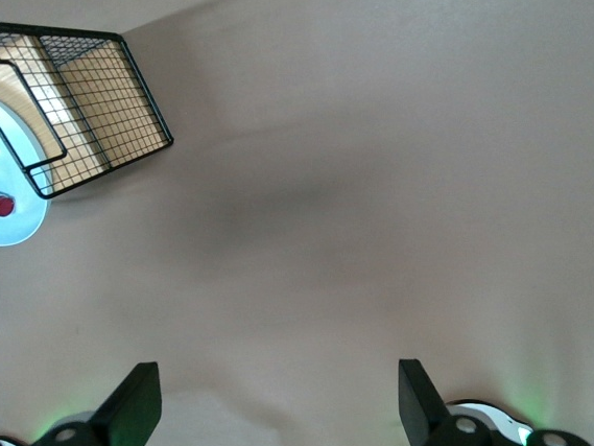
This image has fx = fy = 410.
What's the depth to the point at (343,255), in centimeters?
60.1 cm

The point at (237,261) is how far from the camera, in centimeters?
64.2 cm

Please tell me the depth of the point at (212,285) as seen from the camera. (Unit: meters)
0.671 m

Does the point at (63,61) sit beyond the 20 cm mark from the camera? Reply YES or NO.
YES

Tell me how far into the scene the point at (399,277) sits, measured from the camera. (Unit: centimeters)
59.6 cm

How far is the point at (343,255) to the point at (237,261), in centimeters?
16.9 cm

